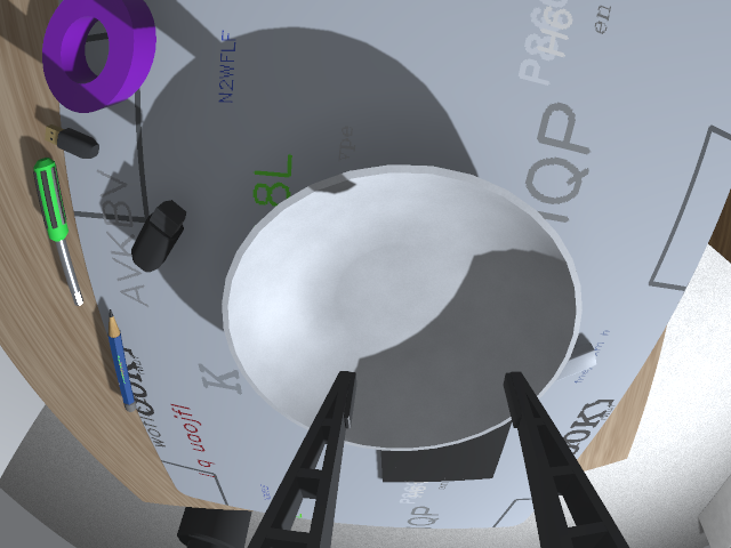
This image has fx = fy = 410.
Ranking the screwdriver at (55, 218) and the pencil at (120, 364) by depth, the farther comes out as the pencil.
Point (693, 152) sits 157mm from the camera.
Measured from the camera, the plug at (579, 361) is 225mm away.
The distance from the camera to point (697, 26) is 123mm.
